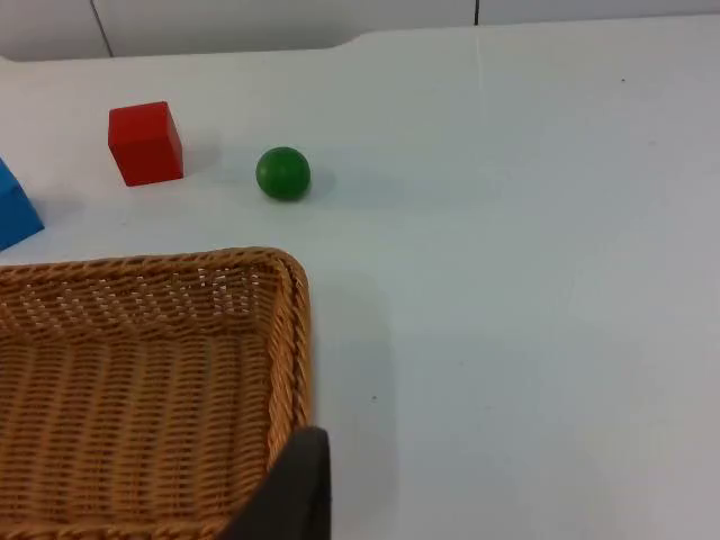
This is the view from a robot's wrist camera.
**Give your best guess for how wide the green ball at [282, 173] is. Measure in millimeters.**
45 millimeters

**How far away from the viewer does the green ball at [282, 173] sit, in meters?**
0.551 meters

